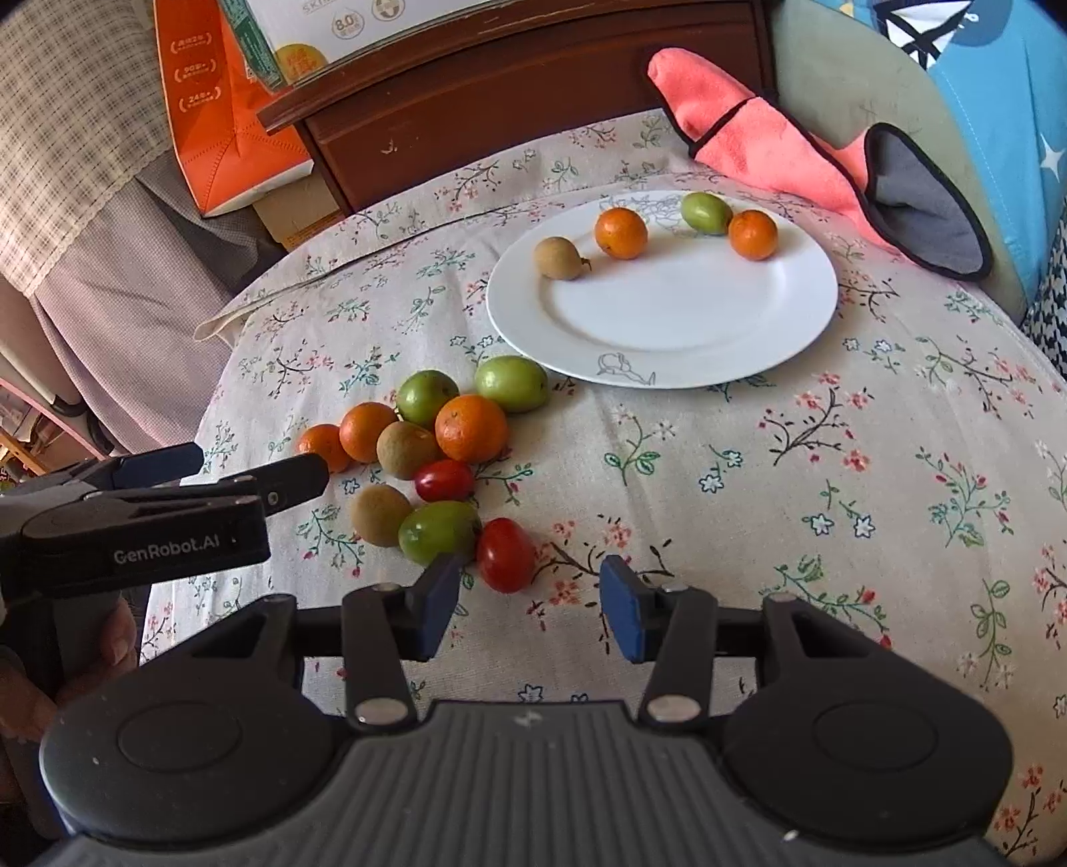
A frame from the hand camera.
To push the red cherry tomato at (x=505, y=549) away from the smaller orange at (x=753, y=233), which side of the red cherry tomato at (x=505, y=549) does my hand go on, left or right, from the camera's view?
Right
Switching this landscape shot to portrait by rotating it 90 degrees to the right, is the red cherry tomato at (x=505, y=549) above or below the smaller orange at (x=753, y=233)?
Above
